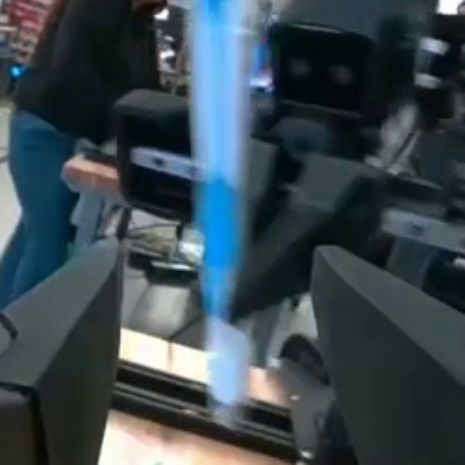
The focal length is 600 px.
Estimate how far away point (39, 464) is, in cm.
6.1
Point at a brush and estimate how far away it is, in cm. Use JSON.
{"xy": [215, 154], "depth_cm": 16.9}
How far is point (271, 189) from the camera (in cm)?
24.7
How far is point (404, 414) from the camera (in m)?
0.073
